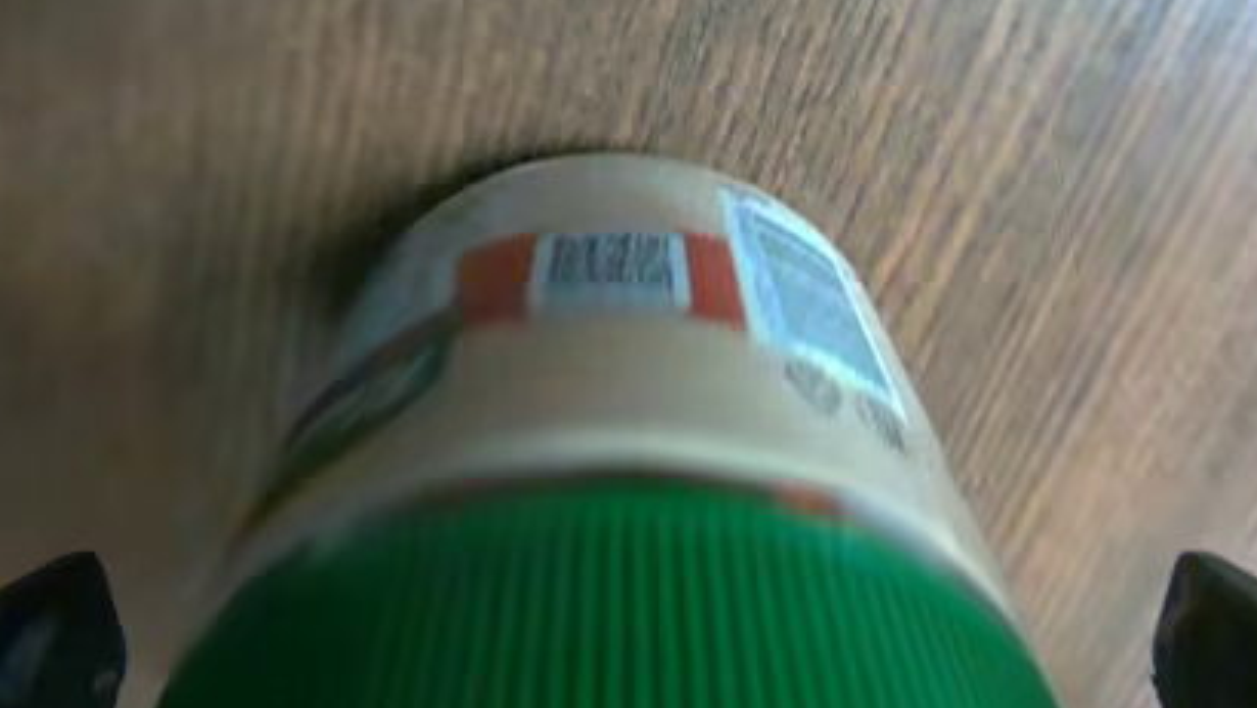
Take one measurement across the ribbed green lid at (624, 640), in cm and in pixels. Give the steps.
Physical size ~ 5.0 cm
Endpoints: (203, 640), (1016, 640)
Size in pixels = 1016 - 203 = 813 px
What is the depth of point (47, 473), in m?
0.13
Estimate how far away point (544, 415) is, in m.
0.07
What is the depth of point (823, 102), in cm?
11.3
